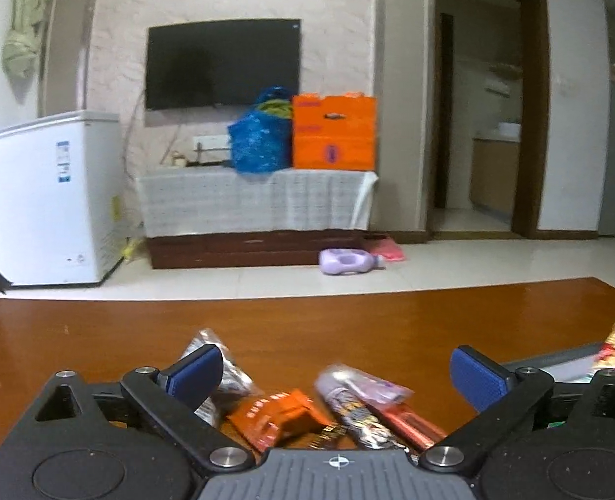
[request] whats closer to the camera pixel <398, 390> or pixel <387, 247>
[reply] Pixel <398, 390>.
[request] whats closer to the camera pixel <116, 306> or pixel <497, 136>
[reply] Pixel <116, 306>.
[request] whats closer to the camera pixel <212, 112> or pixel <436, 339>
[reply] Pixel <436, 339>.
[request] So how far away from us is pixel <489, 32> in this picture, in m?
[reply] About 3.13 m.
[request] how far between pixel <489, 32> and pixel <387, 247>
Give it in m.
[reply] About 2.98 m.
